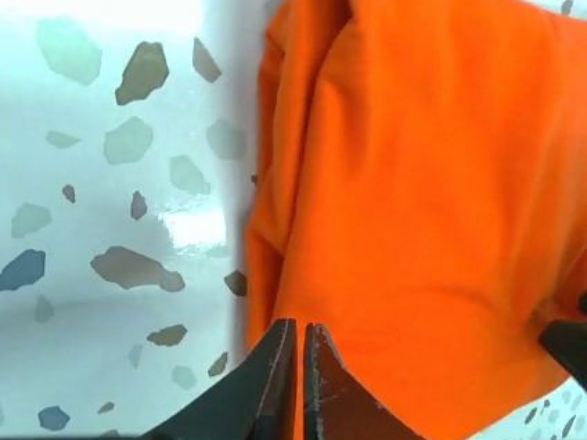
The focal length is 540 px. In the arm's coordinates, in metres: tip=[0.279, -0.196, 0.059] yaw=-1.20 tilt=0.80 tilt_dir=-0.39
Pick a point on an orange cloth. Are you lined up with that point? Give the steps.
Orange cloth: pixel (446, 119)
Where the gripper would land, going straight down: (218, 276)
Error right in the image ≈ 0.071 m
Error up in the image ≈ 0.054 m
Image right, in the arm's axes = (cos(yaw), sin(yaw)) = (cos(-1.20), sin(-1.20)) = (0.362, -0.932)
Image up, in the arm's axes = (-sin(yaw), cos(yaw)) = (0.932, 0.362)
Move = error right × image right + error up × image up = 0.071 × (0.362, -0.932) + 0.054 × (0.932, 0.362) = (0.076, -0.047) m
Target = tip + move = (0.279, -0.196) + (0.076, -0.047) = (0.355, -0.243) m
Distance to move = √(0.076² + (-0.047)²) = 0.089 m
Lined up (within 0.02 m)? 0.089 ≥ 0.02, so no
